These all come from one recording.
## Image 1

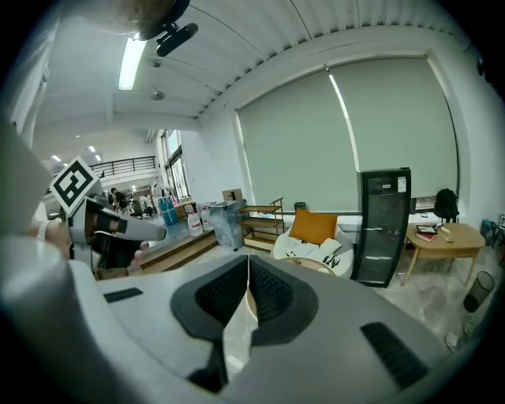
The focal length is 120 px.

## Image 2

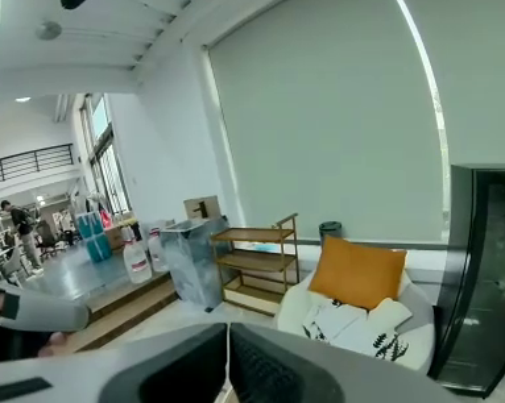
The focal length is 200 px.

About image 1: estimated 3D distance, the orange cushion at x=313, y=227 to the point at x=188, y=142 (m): 3.67
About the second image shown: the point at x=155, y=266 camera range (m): 2.20
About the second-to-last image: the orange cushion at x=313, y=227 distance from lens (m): 1.31
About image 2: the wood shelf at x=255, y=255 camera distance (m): 1.68
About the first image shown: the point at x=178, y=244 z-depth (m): 1.98
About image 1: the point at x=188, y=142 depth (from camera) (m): 3.01
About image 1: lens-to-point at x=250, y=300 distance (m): 0.59
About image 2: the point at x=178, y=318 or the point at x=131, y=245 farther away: point at x=131, y=245
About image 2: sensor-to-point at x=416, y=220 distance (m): 1.19
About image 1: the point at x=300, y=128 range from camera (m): 1.48
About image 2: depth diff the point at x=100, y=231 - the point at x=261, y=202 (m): 1.00
